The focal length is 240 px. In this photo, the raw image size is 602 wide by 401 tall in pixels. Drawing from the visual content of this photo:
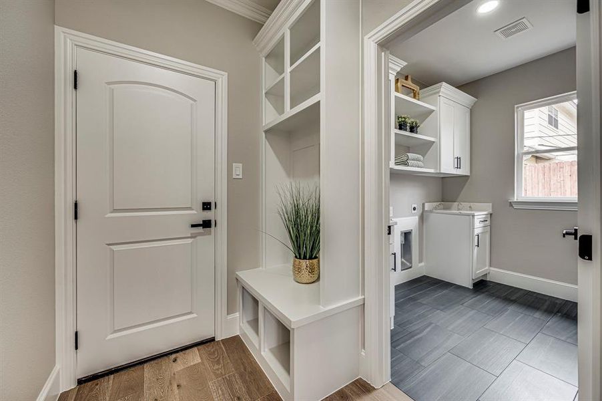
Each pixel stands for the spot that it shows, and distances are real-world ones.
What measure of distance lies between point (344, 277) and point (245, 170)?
3.72ft

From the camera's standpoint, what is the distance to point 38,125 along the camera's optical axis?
46.8 inches

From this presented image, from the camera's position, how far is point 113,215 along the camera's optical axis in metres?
1.51

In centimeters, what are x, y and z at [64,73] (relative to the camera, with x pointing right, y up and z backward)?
(-133, 71, -138)

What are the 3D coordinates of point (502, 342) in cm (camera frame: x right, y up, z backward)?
(153, -108, -186)

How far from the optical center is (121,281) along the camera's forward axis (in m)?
1.54

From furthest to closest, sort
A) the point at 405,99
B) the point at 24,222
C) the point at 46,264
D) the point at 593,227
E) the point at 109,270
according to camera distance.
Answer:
the point at 405,99 > the point at 109,270 > the point at 46,264 > the point at 24,222 > the point at 593,227

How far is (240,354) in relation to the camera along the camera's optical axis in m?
1.69

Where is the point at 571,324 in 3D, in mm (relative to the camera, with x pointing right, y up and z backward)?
(2337, -1069, -2113)

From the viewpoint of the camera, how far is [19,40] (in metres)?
1.04

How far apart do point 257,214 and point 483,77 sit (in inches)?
137

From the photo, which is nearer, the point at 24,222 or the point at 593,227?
the point at 593,227

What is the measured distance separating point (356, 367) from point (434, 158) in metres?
2.50

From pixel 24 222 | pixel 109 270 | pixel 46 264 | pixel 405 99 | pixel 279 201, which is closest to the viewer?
pixel 24 222

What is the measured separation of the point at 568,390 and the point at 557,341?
65cm

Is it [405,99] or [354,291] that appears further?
[405,99]

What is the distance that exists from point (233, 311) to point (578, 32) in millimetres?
2348

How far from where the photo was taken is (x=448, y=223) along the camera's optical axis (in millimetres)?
3100

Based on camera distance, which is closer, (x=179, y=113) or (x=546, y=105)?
(x=179, y=113)

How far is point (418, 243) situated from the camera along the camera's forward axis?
3.27 m

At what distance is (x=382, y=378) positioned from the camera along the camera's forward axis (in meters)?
1.42

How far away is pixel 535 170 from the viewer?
2.93 m

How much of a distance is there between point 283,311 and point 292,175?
3.92 ft
